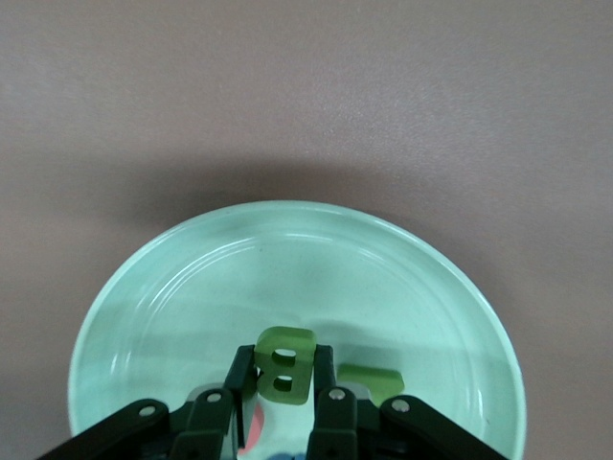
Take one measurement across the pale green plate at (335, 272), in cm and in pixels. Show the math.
Physical size ≈ 17.3 cm
Edges: (89, 312), (507, 335)
Apparent size = √((507 − 89)² + (335 − 312)²) = 419 px
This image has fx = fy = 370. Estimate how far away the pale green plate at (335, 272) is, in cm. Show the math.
Distance = focal length × physical size / apparent size = 370 × 17.3 / 419 = 15.3 cm
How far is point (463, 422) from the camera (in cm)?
17.2
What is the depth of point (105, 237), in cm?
17.6
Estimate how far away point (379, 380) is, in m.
0.17
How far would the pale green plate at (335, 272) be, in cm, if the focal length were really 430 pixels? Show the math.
Distance = focal length × physical size / apparent size = 430 × 17.3 / 419 = 17.8 cm
